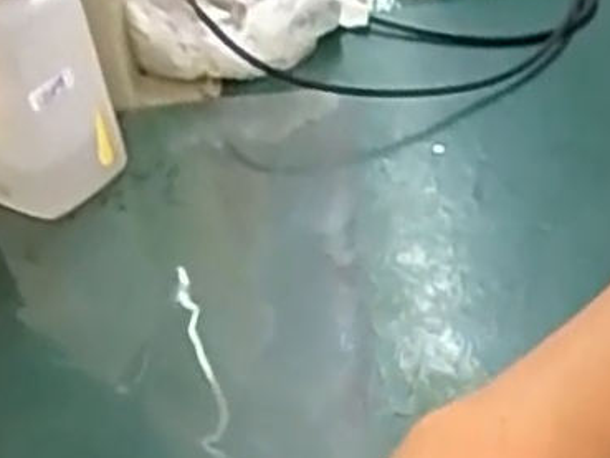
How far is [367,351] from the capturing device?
43.1cm

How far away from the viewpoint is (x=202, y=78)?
1.951 feet

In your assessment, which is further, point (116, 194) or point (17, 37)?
point (116, 194)

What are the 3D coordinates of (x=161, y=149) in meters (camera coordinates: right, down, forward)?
(-0.080, -0.045, 0.636)

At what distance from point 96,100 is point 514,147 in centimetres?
19.5

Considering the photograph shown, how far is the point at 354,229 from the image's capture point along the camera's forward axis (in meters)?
0.50

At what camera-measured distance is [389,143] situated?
0.54 meters

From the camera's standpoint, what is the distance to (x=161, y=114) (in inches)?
24.11

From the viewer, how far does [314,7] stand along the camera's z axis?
0.61m

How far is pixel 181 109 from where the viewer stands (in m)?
0.61

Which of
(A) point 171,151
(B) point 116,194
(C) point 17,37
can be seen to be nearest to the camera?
(C) point 17,37

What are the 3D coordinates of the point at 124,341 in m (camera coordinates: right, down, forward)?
(-0.097, 0.060, 0.624)

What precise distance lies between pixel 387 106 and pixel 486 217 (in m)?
0.09

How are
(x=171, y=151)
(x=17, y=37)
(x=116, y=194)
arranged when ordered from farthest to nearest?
1. (x=171, y=151)
2. (x=116, y=194)
3. (x=17, y=37)

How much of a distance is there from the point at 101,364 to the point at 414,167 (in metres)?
0.23

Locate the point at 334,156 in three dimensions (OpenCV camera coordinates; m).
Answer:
(0.015, -0.037, 0.566)

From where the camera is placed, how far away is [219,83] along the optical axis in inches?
23.47

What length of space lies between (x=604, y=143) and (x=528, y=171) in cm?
4.9

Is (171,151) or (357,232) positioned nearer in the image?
(357,232)

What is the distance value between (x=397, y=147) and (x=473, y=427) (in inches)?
10.42

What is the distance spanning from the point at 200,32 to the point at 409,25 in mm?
124

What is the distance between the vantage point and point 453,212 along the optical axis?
49.2 centimetres
